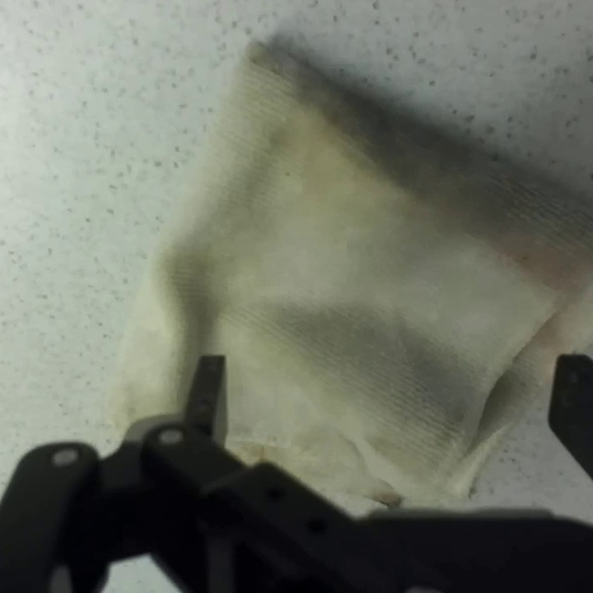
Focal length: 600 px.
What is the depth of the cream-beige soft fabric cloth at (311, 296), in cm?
22.2
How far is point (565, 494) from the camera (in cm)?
26.5
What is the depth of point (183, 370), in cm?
21.2
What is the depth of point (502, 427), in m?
0.240
